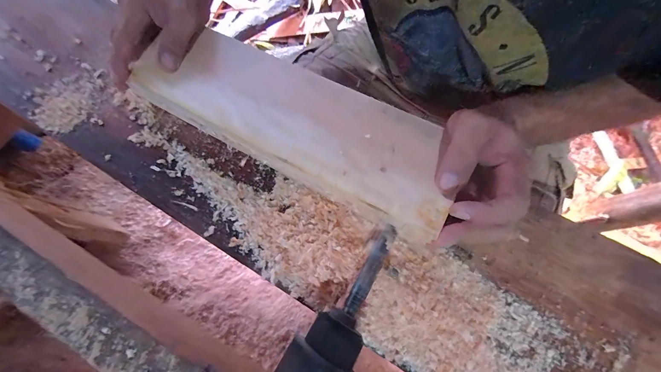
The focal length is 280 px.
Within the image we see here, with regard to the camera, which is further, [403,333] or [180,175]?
[180,175]

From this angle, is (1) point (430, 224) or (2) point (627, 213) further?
(2) point (627, 213)

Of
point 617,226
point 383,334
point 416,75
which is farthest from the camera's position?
point 617,226

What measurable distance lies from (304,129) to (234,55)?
136 millimetres

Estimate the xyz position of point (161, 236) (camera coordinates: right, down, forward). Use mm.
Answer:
(-519, 156, 870)

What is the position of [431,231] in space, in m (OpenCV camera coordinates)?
(0.088, 0.040, 0.248)

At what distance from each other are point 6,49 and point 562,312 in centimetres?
76.9

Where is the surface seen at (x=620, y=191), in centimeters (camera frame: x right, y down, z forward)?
(113.4, 2.1, 111.0)

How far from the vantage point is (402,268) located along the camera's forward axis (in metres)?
0.286

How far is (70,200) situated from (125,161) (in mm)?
821

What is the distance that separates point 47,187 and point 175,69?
94.0 cm

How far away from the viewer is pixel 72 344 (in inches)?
10.51

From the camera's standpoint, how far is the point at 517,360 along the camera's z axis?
0.900ft

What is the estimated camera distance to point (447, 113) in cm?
43.3

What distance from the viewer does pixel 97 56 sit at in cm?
40.3

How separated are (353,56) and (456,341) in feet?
1.455

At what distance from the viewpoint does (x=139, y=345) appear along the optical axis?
26.9cm

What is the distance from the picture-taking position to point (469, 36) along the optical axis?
26.2cm

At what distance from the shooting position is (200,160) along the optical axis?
0.347 metres

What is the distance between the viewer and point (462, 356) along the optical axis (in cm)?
27.3

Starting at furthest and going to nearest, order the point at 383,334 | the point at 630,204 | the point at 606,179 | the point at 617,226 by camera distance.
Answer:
the point at 606,179
the point at 617,226
the point at 630,204
the point at 383,334

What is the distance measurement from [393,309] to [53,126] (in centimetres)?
46.5
